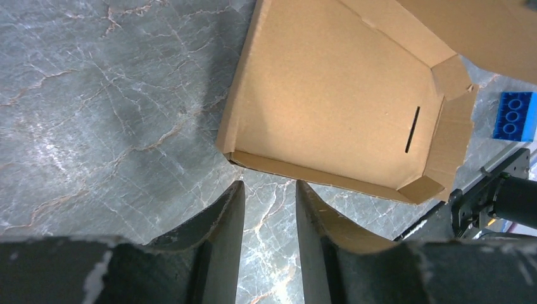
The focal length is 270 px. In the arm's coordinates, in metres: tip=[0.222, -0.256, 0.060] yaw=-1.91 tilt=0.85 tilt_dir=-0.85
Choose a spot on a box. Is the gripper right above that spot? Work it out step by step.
Box: at (353, 91)
Where the gripper would land: (234, 168)
Gap right in the picture ~ 0.107 m
Gap up in the picture ~ 0.056 m
Picture right, in the arm's axes = (cos(yaw), sin(yaw)) = (cos(-1.91), sin(-1.91)) = (-0.333, -0.943)
Picture up, in the arm's axes = (-sin(yaw), cos(yaw)) = (0.943, -0.333)
Move = gap right * picture right + gap up * picture up = 0.107 * (-0.333, -0.943) + 0.056 * (0.943, -0.333) = (0.017, -0.120) m
New position = tip + move = (0.222, -0.256) + (0.017, -0.120) = (0.239, -0.376) m
Length of the move = sqrt(0.017**2 + (-0.120)**2) = 0.121 m
Lined up (within 0.02 m)? 0.121 >= 0.02, so no
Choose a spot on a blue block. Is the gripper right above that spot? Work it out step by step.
Blue block: at (515, 126)
Where the gripper would land: (234, 168)
Gap right in the picture ~ 0.385 m
Gap up in the picture ~ 0.016 m
Picture right, in the arm's axes = (cos(yaw), sin(yaw)) = (cos(-1.91), sin(-1.91)) = (-0.333, -0.943)
Picture up, in the arm's axes = (-sin(yaw), cos(yaw)) = (0.943, -0.333)
Move = gap right * picture right + gap up * picture up = 0.385 * (-0.333, -0.943) + 0.016 * (0.943, -0.333) = (-0.113, -0.368) m
New position = tip + move = (0.222, -0.256) + (-0.113, -0.368) = (0.109, -0.624) m
Length of the move = sqrt((-0.113)**2 + (-0.368)**2) = 0.385 m
Lined up (within 0.02 m)? 0.385 >= 0.02, so no
